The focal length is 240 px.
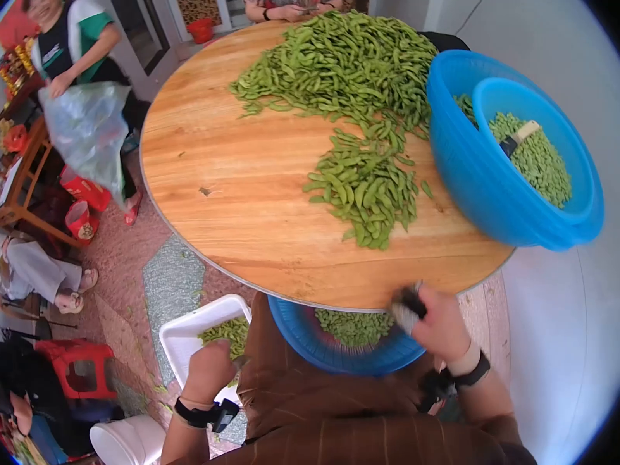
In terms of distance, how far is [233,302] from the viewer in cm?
76.1

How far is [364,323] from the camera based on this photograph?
0.56 m

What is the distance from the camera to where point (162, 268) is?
1.12 metres

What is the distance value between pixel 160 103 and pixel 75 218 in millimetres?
1342

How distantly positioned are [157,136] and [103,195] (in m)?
1.27

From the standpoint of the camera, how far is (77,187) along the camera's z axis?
979 mm

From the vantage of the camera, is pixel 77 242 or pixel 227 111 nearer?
pixel 227 111

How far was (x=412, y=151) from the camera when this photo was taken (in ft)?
1.41

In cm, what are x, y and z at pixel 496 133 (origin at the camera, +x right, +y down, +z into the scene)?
(35.6, -18.1, 31.7)

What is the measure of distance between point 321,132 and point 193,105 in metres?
0.35

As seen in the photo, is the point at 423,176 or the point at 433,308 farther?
the point at 423,176

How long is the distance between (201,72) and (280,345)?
799 millimetres

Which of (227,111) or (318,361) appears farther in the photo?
(227,111)

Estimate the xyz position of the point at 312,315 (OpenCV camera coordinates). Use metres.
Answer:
(0.007, 0.213, 0.590)

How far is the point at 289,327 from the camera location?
0.46 metres

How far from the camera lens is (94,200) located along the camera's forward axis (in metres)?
1.14

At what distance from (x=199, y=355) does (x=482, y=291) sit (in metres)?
1.42

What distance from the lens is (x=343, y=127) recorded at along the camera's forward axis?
44.6cm

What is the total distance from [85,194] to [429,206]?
1.86m

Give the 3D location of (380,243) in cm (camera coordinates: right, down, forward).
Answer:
(10.9, 1.8, 35.9)

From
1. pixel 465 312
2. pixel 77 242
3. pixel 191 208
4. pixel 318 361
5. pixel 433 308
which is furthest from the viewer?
pixel 77 242

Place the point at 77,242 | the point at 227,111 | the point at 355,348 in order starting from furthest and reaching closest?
the point at 77,242 → the point at 355,348 → the point at 227,111

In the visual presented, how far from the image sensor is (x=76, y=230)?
42.31 inches
